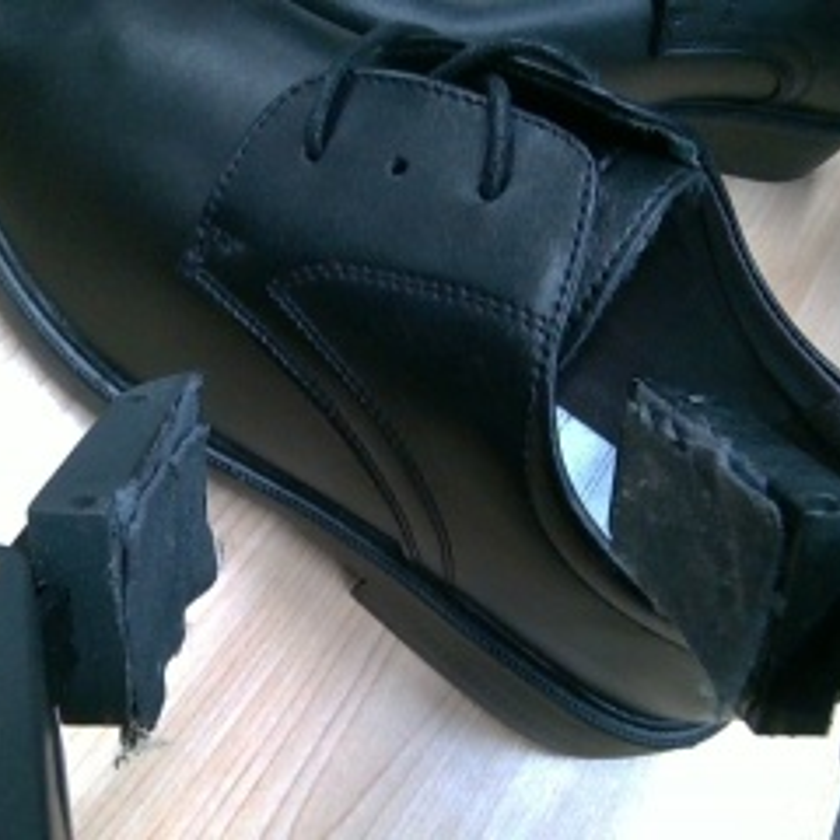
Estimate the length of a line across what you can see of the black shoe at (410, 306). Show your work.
True size ≈ 10.6 cm
Opposite edges: (262, 489), (591, 85)
Size in the image = √((591 − 262)² + (489 − 85)²) = 521 px
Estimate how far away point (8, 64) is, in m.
0.172
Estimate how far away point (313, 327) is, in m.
0.140
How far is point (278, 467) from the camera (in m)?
0.170
